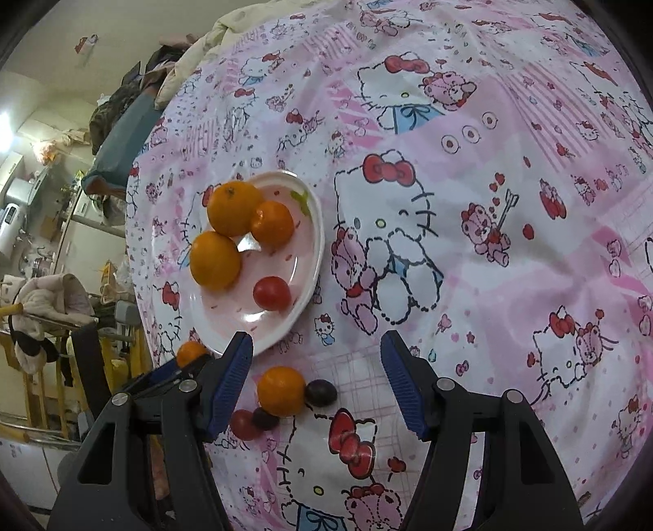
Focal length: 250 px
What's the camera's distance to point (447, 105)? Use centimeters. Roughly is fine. 17 centimeters
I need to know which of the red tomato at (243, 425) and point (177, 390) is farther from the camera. The red tomato at (243, 425)
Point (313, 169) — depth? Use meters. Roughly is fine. 0.24 meters
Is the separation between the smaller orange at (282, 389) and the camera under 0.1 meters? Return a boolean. False
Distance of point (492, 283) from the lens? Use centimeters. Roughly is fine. 14 centimeters
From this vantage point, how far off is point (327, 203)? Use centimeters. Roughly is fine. 22 centimeters
